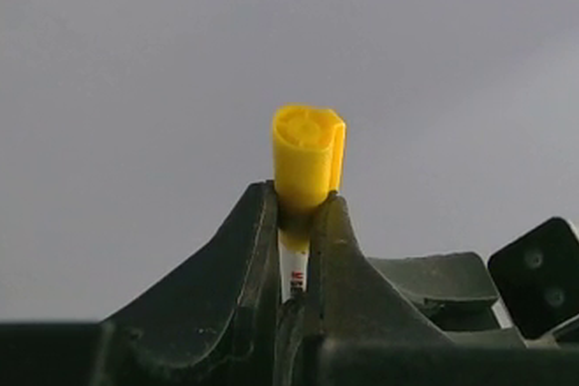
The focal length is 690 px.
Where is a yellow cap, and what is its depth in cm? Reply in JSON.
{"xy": [308, 134], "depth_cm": 12.7}
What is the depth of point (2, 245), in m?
0.711
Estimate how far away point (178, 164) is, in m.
0.721
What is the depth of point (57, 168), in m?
0.718
